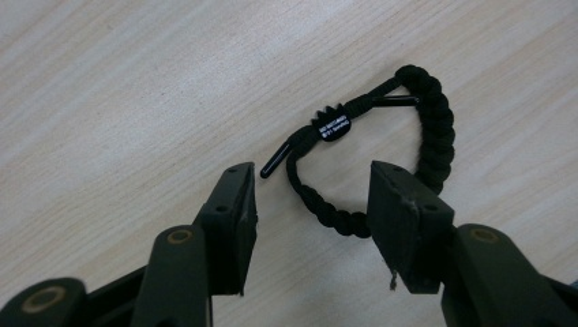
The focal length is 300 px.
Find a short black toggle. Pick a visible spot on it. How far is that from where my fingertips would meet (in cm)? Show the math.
Where the fingertips would meet: at (314, 183), depth ≈ 11.4 cm
Short black toggle: at (331, 123), depth ≈ 12.5 cm
Forward = object depth − fingertip depth = 12.5 − 11.4 = 1.1 cm
Right of the fingertips ≈ 0.8 cm
Down from the fingertips ≈ -2.5 cm
Straight-line distance = √(forward² + right² + down²) = √(1.1² + 0.8² + (-2.5)²) = 2.8 cm
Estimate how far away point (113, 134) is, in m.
0.12
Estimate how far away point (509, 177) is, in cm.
13.4
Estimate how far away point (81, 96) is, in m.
0.12
